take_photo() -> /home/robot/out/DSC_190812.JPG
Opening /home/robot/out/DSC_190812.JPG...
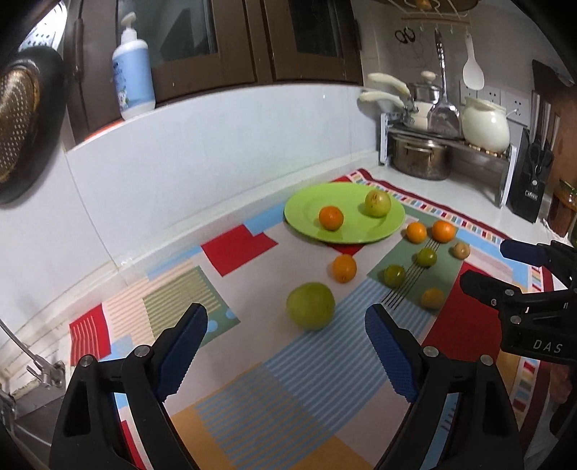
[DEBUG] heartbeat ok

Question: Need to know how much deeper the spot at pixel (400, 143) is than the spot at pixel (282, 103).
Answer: My estimate is 152 mm.

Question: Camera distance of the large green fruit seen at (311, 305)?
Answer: It's 201 mm away.

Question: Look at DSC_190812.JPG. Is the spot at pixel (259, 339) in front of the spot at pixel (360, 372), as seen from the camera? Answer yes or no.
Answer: No.

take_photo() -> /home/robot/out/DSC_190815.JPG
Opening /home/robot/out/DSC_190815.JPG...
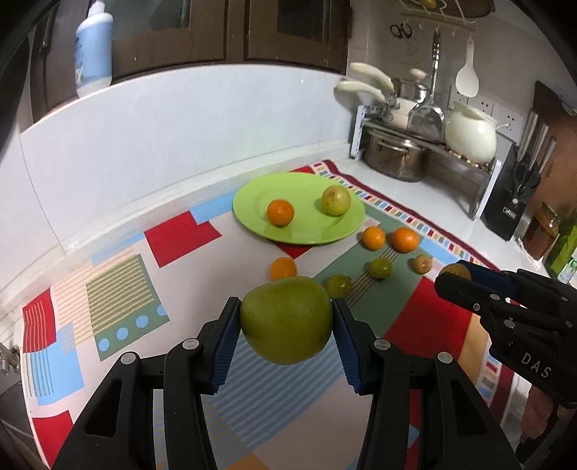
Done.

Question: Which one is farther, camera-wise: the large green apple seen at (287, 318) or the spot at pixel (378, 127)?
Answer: Looks like the spot at pixel (378, 127).

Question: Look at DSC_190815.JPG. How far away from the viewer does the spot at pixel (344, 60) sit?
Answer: Roughly 473 mm from the viewpoint.

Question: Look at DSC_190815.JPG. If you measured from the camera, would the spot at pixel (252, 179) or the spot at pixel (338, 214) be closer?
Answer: I'd say the spot at pixel (338, 214).

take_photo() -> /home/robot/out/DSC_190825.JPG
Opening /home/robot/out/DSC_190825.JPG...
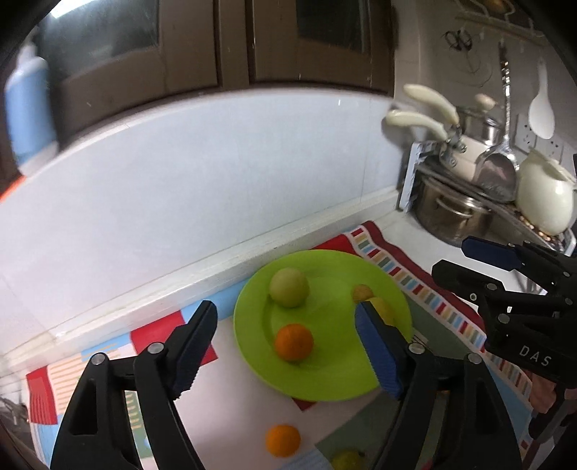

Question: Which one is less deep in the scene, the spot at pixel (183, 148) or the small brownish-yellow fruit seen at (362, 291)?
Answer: The spot at pixel (183, 148), I think.

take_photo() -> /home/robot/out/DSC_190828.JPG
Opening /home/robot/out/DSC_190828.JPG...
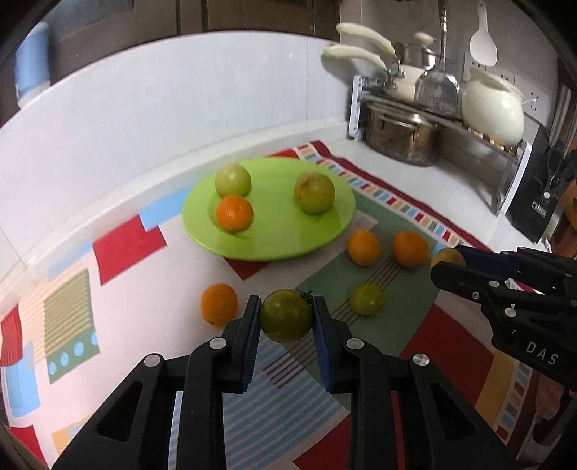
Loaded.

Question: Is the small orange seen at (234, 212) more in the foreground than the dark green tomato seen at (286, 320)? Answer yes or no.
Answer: No.

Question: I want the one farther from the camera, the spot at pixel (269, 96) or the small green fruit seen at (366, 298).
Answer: The spot at pixel (269, 96).

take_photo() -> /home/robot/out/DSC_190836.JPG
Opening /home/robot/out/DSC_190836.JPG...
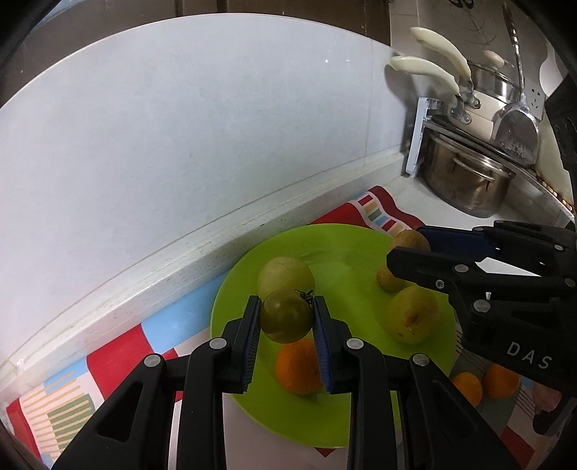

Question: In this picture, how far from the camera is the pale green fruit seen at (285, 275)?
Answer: It's roughly 173 mm from the lens.

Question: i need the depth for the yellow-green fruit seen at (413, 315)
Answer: Around 134 mm.

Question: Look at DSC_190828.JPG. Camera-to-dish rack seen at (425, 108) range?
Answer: I'd estimate 307 mm.

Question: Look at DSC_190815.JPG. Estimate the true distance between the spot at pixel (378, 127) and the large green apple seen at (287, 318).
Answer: Best guess: 568 mm.

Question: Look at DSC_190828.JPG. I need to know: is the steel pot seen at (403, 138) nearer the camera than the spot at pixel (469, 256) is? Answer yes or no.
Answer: No.

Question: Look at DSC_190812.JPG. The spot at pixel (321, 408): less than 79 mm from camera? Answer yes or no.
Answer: No.

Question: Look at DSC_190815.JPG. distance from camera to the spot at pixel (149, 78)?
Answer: 195 mm or so.

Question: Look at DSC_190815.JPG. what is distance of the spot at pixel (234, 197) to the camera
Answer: Its depth is about 363 mm.

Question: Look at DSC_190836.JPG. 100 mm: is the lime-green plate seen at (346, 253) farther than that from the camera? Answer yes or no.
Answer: Yes.

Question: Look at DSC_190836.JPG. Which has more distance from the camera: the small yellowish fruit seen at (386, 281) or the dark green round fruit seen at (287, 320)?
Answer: Looks like the small yellowish fruit.

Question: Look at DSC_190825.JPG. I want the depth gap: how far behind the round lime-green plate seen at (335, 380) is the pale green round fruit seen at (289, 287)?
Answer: Close to 66 mm.

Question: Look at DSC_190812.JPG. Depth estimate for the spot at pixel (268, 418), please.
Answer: Approximately 151 mm.

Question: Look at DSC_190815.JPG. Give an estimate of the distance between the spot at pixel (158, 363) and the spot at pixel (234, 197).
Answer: My estimate is 324 mm.

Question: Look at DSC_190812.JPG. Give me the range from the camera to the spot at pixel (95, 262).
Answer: That's 256 mm.

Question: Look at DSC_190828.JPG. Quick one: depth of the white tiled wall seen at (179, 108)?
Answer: That's 241 mm.

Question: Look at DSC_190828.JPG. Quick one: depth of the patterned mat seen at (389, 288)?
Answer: 195 mm from the camera.

